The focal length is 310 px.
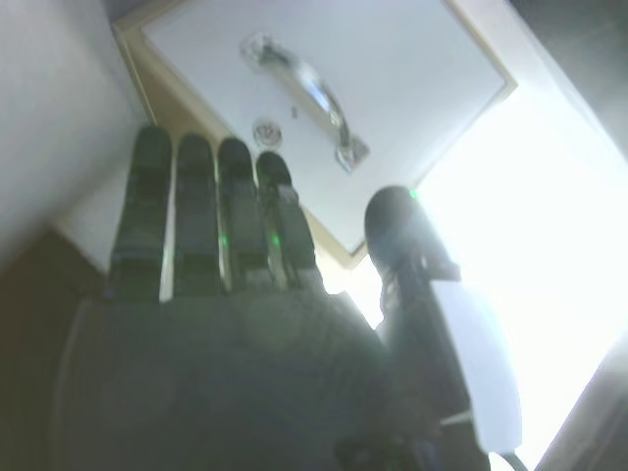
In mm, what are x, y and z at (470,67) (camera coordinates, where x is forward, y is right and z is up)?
(349, 178, 215)

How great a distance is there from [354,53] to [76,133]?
28.6 cm

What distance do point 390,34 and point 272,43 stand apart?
131 mm

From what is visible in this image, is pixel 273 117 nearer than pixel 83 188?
Yes

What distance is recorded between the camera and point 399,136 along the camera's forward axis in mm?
310

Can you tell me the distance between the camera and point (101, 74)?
0.863ft

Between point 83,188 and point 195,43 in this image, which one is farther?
point 83,188

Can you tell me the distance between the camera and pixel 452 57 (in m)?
0.34

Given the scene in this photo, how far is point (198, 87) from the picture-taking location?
0.25m

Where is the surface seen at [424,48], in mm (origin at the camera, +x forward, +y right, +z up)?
(330, 118, 222)

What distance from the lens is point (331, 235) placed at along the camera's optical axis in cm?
27.4

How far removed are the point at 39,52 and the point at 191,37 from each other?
10.9cm

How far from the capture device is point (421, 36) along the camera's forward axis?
1.085ft

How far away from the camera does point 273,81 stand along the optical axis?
0.882ft

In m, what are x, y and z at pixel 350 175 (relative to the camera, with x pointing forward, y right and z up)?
(0.286, 0.032, 0.071)

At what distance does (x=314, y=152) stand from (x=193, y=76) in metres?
0.12

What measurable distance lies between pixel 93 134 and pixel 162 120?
73mm

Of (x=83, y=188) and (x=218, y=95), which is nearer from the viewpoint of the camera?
(x=218, y=95)

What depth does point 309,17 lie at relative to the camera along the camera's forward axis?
286 millimetres

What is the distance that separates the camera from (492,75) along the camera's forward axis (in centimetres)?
35.8
